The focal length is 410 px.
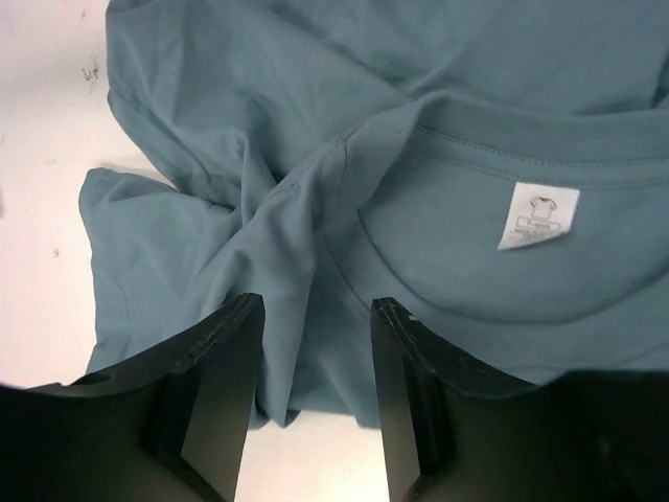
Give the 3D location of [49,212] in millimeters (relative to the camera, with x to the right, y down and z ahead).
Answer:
(-214, -34, 307)

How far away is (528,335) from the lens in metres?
0.177

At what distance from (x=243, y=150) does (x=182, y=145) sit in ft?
0.197

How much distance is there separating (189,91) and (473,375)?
0.623ft

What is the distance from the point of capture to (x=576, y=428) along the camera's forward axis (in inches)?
1.39

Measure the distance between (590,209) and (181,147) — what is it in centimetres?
20.9

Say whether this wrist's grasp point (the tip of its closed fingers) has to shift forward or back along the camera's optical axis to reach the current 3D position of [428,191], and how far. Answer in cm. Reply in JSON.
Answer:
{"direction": "forward", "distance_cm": 3.5}

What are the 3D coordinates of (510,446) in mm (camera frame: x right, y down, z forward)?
(21, 22, 48)

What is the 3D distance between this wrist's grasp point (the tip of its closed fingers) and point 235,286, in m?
0.036

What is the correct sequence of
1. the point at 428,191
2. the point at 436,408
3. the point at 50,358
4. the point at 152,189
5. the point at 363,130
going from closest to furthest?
the point at 436,408
the point at 363,130
the point at 428,191
the point at 152,189
the point at 50,358

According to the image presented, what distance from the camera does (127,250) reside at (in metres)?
0.265

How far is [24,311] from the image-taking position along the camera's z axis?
0.337 m

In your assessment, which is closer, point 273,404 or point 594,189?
point 594,189

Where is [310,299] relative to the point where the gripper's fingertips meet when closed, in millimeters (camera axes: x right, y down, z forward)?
(-4, 4, 56)

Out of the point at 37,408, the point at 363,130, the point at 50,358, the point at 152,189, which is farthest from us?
the point at 50,358

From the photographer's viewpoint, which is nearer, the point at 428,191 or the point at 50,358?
the point at 428,191

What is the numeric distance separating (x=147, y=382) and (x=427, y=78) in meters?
0.161

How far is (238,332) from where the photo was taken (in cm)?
11.9

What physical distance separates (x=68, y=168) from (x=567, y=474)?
0.342m

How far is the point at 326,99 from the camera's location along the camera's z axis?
0.187 m

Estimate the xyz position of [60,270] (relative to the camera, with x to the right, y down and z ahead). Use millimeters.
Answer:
(-211, 10, 315)

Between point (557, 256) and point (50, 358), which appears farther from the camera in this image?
point (50, 358)

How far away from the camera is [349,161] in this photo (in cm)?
15.2

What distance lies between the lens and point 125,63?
211 millimetres

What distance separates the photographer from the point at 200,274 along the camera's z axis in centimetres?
22.1

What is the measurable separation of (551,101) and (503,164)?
29mm

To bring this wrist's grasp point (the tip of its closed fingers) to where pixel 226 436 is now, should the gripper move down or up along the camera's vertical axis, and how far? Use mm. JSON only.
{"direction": "down", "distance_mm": 30}
